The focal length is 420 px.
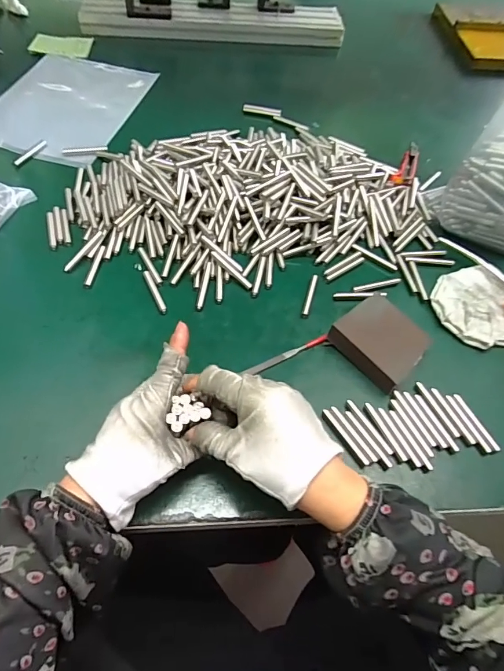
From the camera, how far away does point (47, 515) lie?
0.26m

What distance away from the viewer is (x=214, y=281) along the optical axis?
454 millimetres

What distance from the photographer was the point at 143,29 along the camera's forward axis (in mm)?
793

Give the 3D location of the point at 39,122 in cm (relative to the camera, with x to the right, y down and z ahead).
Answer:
(-31.8, -31.8, 62.1)

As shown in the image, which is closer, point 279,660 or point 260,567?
point 279,660

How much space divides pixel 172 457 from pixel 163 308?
0.581 feet

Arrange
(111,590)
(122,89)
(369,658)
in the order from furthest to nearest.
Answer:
(122,89) → (111,590) → (369,658)

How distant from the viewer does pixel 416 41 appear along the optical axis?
91.7 centimetres

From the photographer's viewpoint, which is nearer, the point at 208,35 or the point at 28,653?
the point at 28,653

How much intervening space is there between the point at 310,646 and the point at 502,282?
1.500 feet

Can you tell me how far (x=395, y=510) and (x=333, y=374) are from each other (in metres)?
0.16

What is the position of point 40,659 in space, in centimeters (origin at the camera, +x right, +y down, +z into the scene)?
(-13.0, 19.9, 25.5)

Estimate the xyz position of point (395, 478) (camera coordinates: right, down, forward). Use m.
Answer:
(0.121, 0.120, 0.351)

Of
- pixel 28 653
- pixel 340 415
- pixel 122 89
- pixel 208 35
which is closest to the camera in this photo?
pixel 28 653

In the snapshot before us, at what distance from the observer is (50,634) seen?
262 mm

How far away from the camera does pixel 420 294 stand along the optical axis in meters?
0.47

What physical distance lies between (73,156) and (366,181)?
0.40m

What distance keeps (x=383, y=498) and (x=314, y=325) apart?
0.20m

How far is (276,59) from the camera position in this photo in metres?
0.88

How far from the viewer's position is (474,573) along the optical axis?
24.9 cm

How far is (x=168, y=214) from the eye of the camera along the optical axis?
485mm

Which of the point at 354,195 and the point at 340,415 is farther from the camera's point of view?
the point at 354,195

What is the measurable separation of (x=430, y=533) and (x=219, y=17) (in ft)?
3.17
